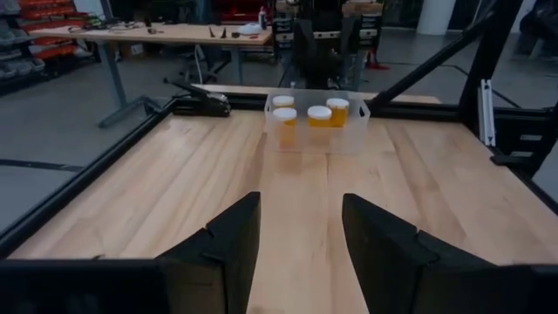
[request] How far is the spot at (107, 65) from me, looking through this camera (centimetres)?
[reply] roughly 247.9 centimetres
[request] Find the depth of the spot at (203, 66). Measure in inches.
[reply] roughly 141.4 inches
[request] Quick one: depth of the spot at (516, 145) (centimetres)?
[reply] roughly 68.5 centimetres
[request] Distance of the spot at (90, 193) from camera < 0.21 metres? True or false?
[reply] false
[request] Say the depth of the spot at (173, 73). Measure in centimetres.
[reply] roughly 382.0 centimetres
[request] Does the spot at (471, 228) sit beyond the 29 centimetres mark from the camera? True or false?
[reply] true
